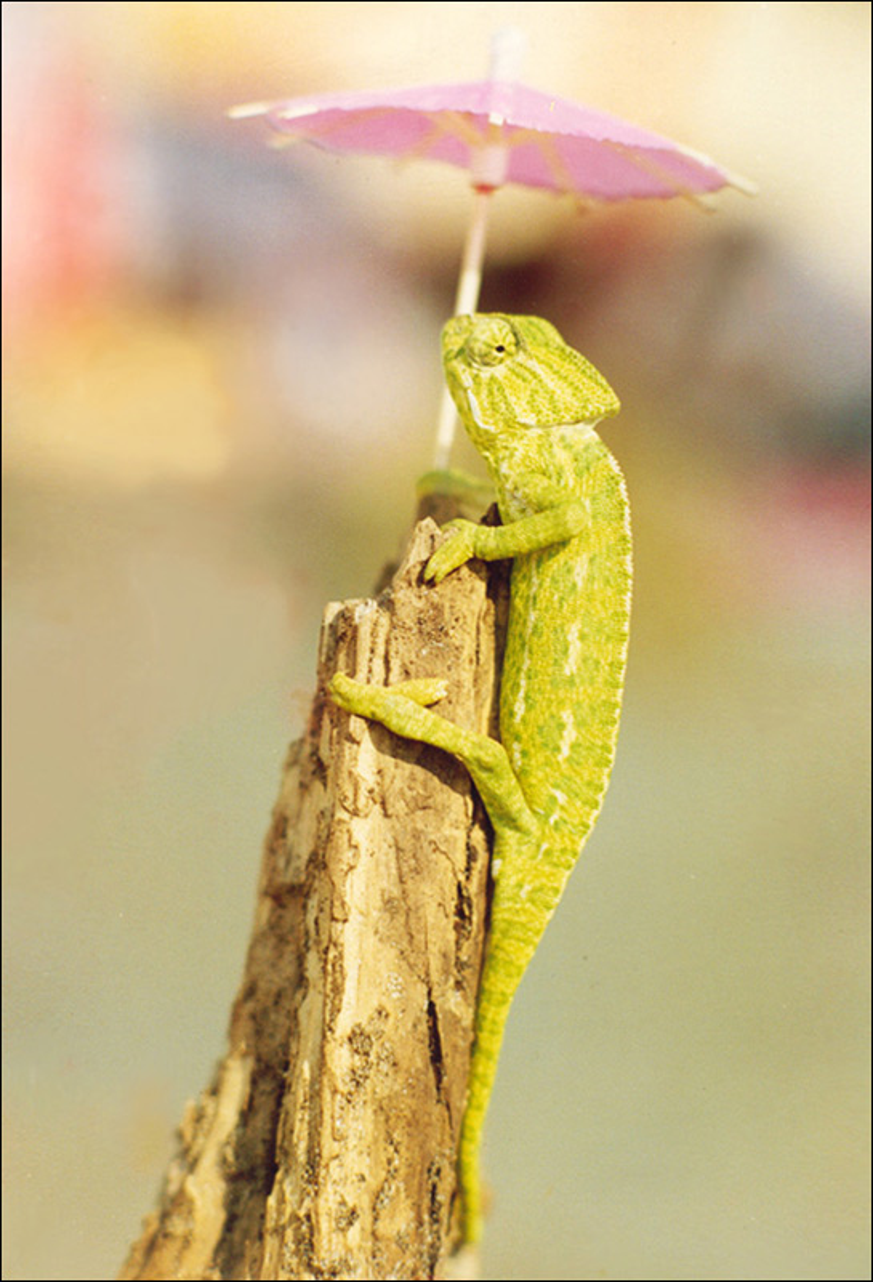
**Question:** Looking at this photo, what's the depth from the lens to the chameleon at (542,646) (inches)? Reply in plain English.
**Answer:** The camera sees the chameleon at (542,646) at a depth of 7.2 in.

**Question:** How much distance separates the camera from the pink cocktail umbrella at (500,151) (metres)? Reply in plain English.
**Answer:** The estimated depth of the pink cocktail umbrella at (500,151) from the camera is 0.223 m.

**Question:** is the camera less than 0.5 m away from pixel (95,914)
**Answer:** Yep

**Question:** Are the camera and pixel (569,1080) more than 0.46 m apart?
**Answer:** Nope

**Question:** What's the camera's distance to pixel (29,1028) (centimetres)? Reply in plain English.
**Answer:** Pixel (29,1028) is at a depth of 25.2 cm.

